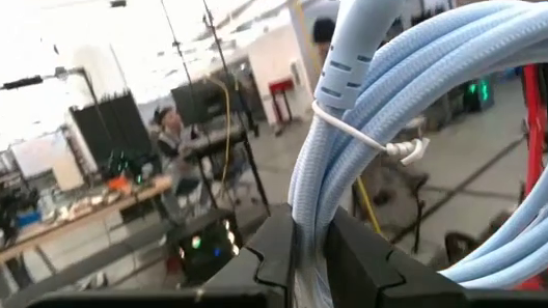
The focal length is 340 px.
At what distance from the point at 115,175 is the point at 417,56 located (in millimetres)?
3221

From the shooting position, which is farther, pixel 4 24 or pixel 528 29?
pixel 4 24

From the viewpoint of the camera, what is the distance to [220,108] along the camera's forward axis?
3.29 metres

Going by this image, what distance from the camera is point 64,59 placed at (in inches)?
137.75

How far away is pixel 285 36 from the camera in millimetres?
4844

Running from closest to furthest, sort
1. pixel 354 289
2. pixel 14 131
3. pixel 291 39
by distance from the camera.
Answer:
1. pixel 354 289
2. pixel 14 131
3. pixel 291 39

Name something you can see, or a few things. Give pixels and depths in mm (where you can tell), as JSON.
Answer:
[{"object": "white tie", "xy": [396, 149]}, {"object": "light-blue coil", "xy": [306, 240], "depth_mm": 94}]

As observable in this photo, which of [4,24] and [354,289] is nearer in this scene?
[354,289]

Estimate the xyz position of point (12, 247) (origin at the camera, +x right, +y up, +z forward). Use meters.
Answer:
(-1.714, -0.614, 2.182)

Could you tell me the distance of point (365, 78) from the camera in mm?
87

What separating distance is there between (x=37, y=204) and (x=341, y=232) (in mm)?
3360

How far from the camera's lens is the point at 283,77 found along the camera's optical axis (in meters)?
4.86

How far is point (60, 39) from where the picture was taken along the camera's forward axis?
3.48 metres

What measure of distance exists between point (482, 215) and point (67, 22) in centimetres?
430.7

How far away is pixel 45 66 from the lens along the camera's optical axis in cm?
341.3

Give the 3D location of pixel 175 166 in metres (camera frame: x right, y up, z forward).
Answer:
(-0.920, -0.118, 3.159)

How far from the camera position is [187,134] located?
3235 millimetres

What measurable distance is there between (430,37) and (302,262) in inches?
2.75
